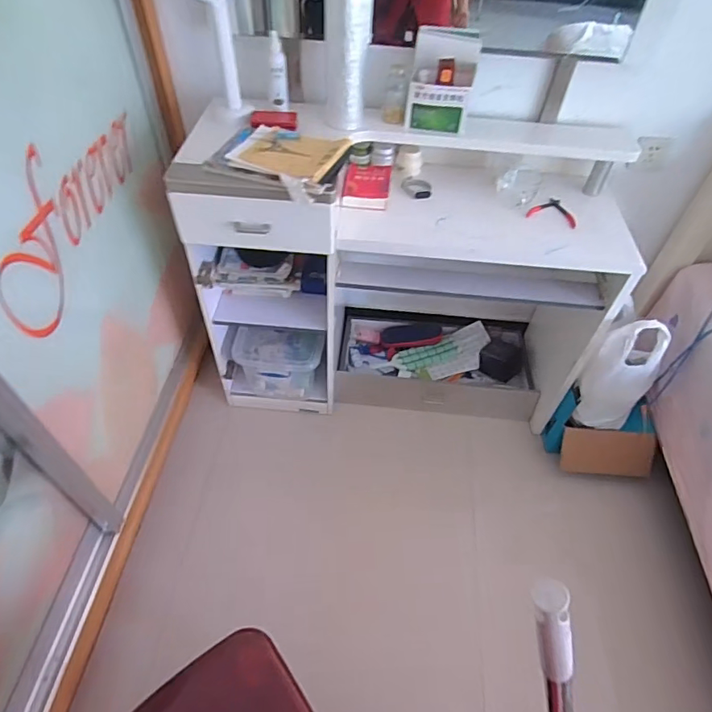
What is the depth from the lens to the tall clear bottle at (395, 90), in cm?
115.8
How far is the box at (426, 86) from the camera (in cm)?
113.2
